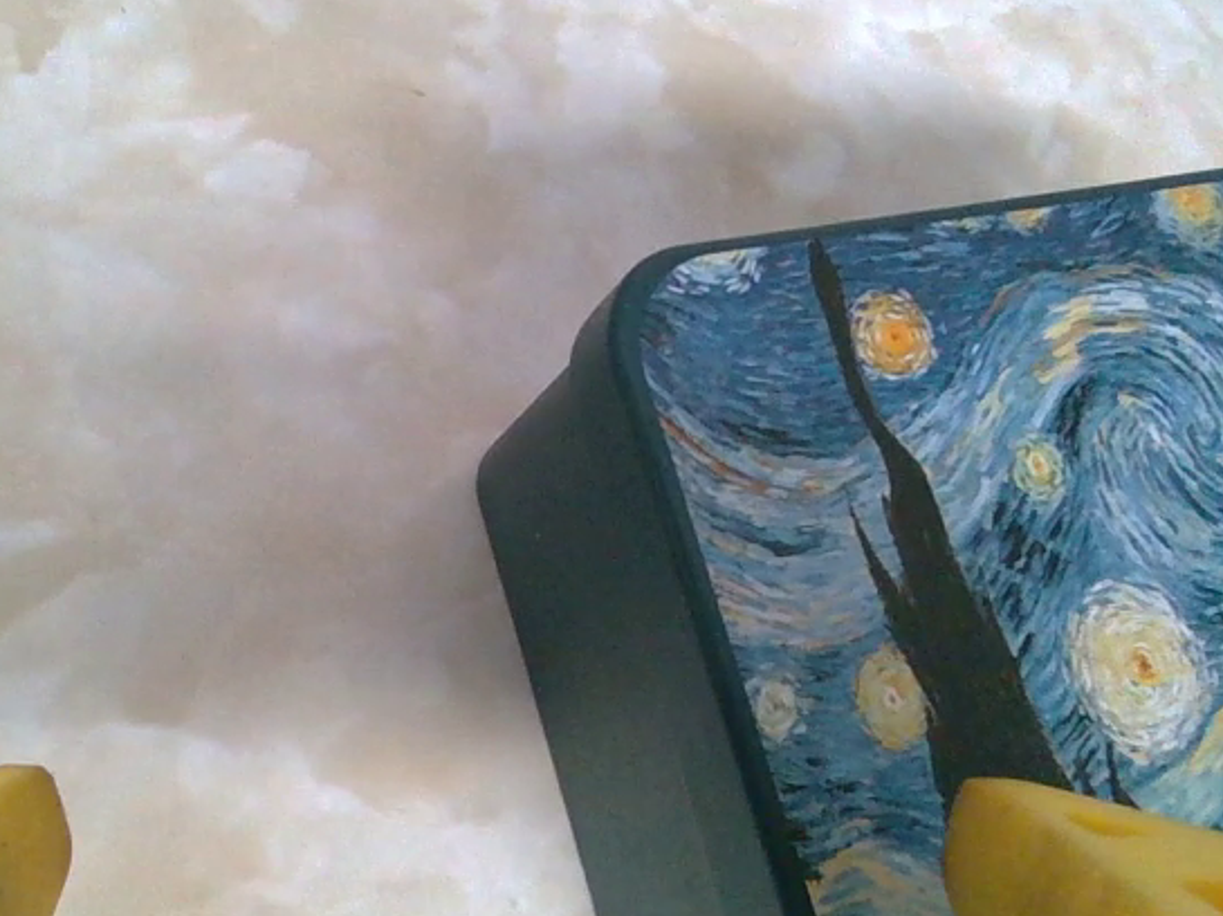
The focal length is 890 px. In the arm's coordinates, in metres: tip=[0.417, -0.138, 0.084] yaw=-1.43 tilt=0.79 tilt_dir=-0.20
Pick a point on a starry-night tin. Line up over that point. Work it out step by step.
Starry-night tin: at (860, 506)
Where the gripper would land: (381, 790)
Error right in the image ≈ 0.043 m
Error up in the image ≈ 0.036 m
Image right, in the arm's axes = (cos(yaw), sin(yaw)) = (cos(-1.43), sin(-1.43)) = (0.140, -0.990)
Image up, in the arm's axes = (-sin(yaw), cos(yaw)) = (0.990, 0.140)
Move = error right × image right + error up × image up = 0.043 × (0.140, -0.990) + 0.036 × (0.990, 0.140) = (0.042, -0.038) m
Target = tip + move = (0.417, -0.138) + (0.042, -0.038) = (0.459, -0.176) m
Distance to move = √(0.042² + (-0.038)²) = 0.057 m
Lined up before the move (within 0.02 m)? 0.057 ≥ 0.02, so no
